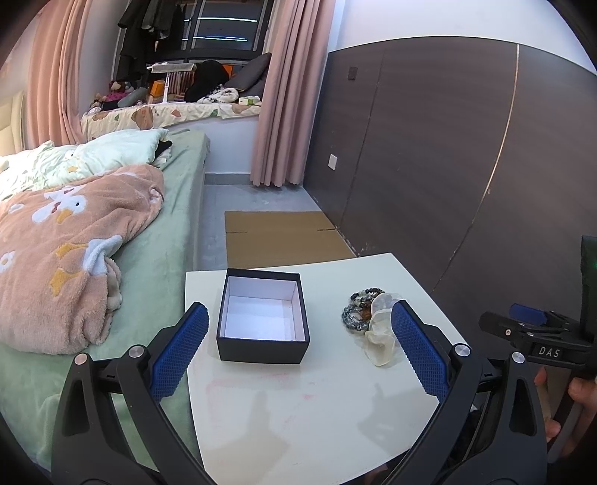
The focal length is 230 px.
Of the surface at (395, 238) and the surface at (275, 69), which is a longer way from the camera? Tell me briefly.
The surface at (275, 69), it's more distant.
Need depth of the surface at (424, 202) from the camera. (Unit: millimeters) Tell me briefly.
About 797 mm from the camera.
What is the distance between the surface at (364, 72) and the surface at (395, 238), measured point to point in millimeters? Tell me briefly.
Roughly 960 mm.
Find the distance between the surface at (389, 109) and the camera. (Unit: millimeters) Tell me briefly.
910 mm or so.
